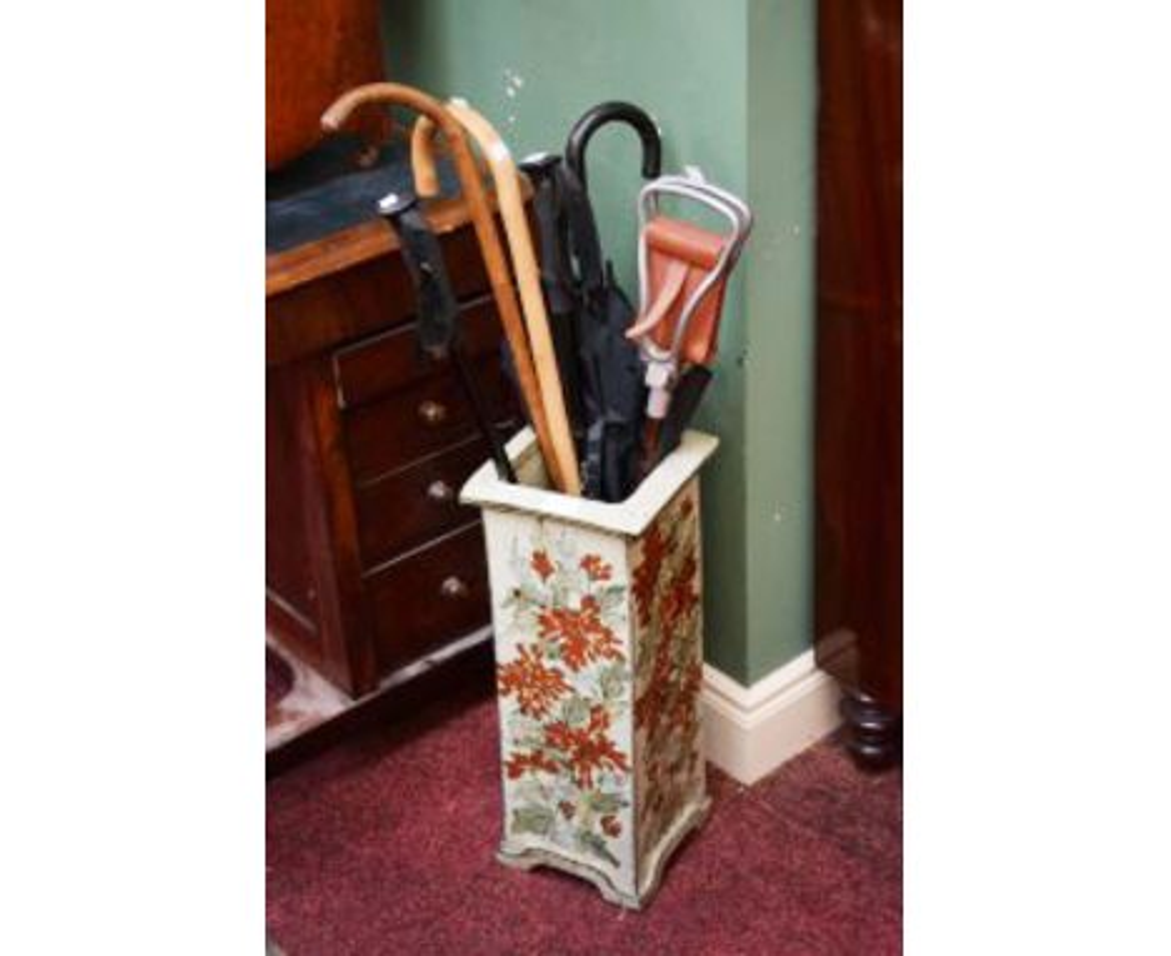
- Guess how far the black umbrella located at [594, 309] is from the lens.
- 3.0m
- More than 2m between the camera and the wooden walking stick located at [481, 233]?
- Yes
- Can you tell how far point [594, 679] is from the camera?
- 3.0m
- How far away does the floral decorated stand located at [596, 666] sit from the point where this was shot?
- 3.0m
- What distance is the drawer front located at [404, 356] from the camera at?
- 3.2m
